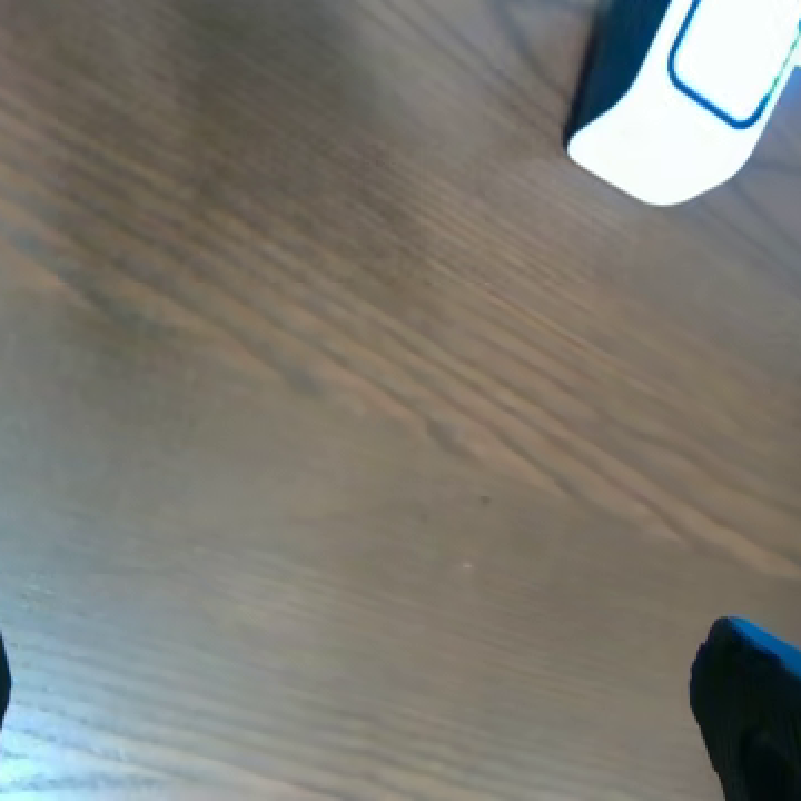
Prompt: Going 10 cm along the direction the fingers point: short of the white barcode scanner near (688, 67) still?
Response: yes

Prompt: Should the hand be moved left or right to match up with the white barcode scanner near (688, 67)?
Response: right

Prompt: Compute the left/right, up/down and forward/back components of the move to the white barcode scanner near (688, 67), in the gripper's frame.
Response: 16.9 cm to the right, 6.5 cm up, 32.2 cm forward

